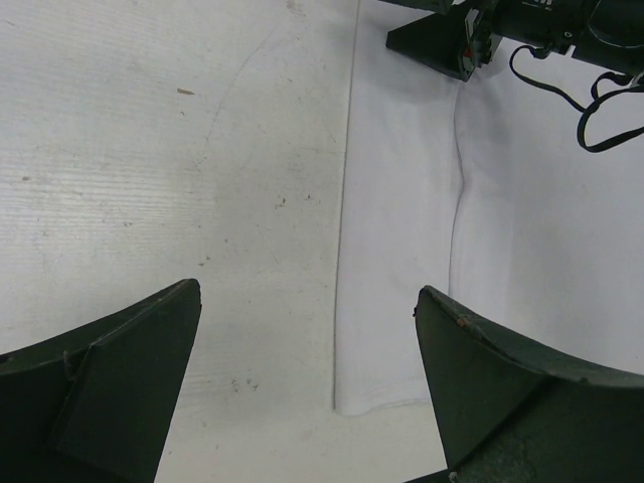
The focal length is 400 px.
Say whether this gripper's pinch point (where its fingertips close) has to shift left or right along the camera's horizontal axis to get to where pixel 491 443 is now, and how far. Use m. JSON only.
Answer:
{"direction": "right", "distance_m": 0.041}

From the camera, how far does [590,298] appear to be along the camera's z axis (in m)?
0.535

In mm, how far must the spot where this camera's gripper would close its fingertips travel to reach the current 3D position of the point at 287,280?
185

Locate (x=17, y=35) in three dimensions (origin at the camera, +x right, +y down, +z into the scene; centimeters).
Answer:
(-19.5, -13.6, 25.3)

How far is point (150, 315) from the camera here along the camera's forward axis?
10.7cm

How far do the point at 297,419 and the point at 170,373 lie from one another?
23.9 centimetres

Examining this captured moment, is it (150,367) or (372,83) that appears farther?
(372,83)

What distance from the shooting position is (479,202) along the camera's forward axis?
1.446 feet

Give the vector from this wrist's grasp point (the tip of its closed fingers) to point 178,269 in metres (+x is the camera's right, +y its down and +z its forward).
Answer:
(-0.100, 0.000, 0.144)

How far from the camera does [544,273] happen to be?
491 mm

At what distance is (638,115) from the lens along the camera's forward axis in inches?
24.01

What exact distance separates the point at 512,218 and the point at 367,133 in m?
0.217

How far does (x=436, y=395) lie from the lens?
0.122 m

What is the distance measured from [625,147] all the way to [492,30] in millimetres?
433

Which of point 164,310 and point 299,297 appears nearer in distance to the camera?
point 164,310

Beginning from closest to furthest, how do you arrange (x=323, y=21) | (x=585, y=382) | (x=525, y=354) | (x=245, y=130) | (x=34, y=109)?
(x=585, y=382), (x=525, y=354), (x=34, y=109), (x=245, y=130), (x=323, y=21)

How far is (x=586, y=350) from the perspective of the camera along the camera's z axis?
52.8cm

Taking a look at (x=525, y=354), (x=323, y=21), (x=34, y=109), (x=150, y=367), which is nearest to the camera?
(x=525, y=354)

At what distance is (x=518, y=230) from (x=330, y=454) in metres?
0.328

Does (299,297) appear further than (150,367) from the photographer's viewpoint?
Yes

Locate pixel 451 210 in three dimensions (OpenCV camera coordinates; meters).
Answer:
(0.140, -0.038, 0.421)

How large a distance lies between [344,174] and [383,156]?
49 millimetres

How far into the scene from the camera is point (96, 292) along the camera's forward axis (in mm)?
269

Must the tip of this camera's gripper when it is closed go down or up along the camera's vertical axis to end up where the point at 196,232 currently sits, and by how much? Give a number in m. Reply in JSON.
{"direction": "up", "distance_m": 0.027}

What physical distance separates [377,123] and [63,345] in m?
0.346

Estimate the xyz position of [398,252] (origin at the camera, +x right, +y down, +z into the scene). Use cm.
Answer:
(7.7, 0.6, 38.7)

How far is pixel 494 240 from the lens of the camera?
1.476 ft
